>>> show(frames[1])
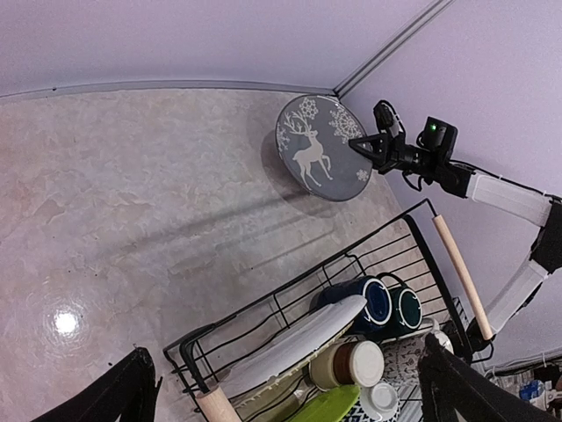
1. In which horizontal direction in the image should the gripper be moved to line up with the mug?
right
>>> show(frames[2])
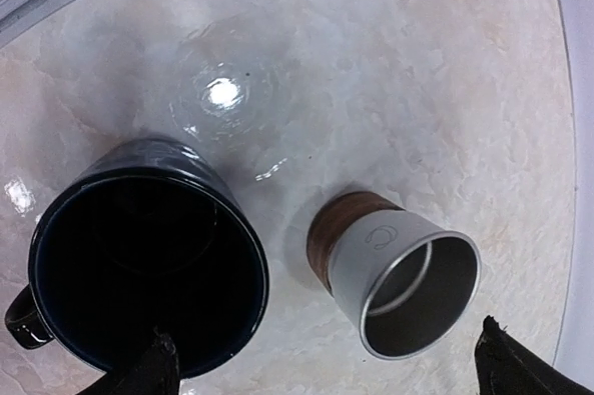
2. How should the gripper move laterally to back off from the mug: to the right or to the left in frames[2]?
right
